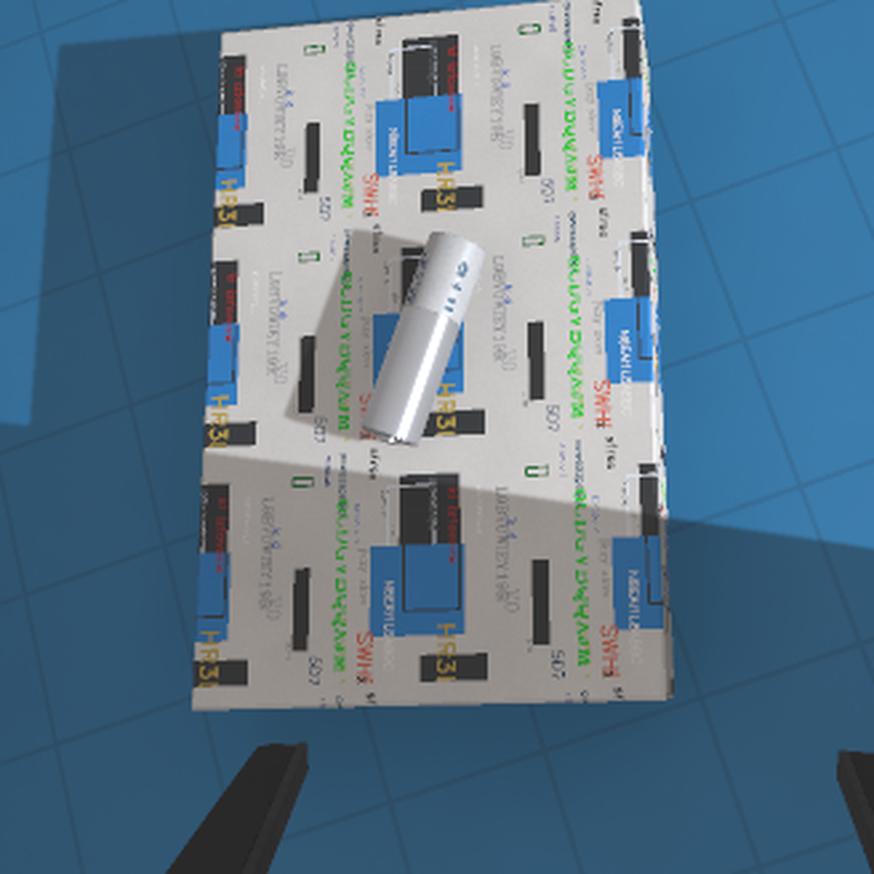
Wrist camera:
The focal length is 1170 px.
Operator: Compute the x-y correction (tool frame, no approach) needed to point the gripper at the battery located at column 422, row 339.
a. 3.6 cm left, then 2.7 cm down
b. 3.6 cm right, then 2.7 cm down
c. 3.6 cm left, then 2.7 cm up
d. 3.6 cm right, then 2.7 cm up
Robot: c
Operator: Compute the x-y correction (tool frame, no approach) needed to point the gripper at the box located at column 523, row 401.
Robot: 1.3 cm left, then 1.1 cm up
Operator: Compute the x-y correction (tool frame, no approach) needed to point the gripper at point column 774, row 209.
a. 5.4 cm right, then 5.1 cm up
b. 5.4 cm left, then 5.1 cm down
c. 5.4 cm right, then 5.1 cm down
d. 5.4 cm left, then 5.1 cm up
Robot: a
Operator: Compute the x-y correction (tool frame, no approach) needed to point the gripper at point column 643, row 254.
a. 1.6 cm right, then 4.4 cm down
b. 1.6 cm right, then 4.4 cm up
Robot: b
Operator: How far forward until the jaws are level with the battery located at column 422, row 339?
a. 40.9 cm
b. 71.5 cm
c. 23.4 cm
d. 13.4 cm
Robot: d
Operator: How far does the hand have to reach forward to get level with the box located at column 523, row 401?
a. 30.3 cm
b. 2.9 cm
c. 6.3 cm
d. 13.8 cm
Robot: d
